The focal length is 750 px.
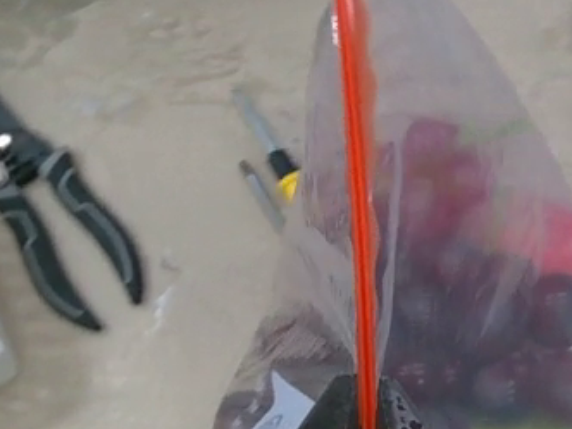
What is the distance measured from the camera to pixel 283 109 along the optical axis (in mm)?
461

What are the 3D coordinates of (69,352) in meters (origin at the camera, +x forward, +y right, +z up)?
(0.436, -0.119, -0.077)

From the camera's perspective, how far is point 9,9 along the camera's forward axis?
495 millimetres

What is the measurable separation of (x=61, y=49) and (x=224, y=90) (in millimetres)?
107

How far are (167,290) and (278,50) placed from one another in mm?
161

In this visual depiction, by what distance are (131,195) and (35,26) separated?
130mm

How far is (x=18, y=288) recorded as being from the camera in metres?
0.448

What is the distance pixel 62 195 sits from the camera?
17.67 inches

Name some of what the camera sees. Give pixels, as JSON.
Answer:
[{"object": "orange-red zipper", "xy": [354, 97]}, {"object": "clear bag", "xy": [462, 217]}]

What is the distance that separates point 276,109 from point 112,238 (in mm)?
123

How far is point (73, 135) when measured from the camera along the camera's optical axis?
0.469 metres

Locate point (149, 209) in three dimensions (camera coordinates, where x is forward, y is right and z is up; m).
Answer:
(0.453, -0.079, 0.003)

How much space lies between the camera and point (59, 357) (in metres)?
0.436

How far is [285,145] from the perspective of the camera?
0.456m

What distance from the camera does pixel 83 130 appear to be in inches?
18.48
